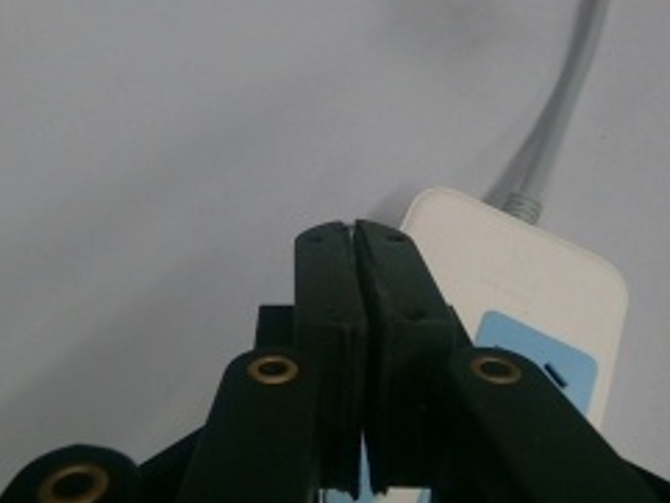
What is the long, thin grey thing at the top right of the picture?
It is a grey cable.
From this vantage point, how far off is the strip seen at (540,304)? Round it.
7 in
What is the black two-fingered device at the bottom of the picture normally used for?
Gripping and picking things up
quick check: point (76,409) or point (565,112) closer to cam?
point (76,409)
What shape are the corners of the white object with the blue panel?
Its corners are rounded.
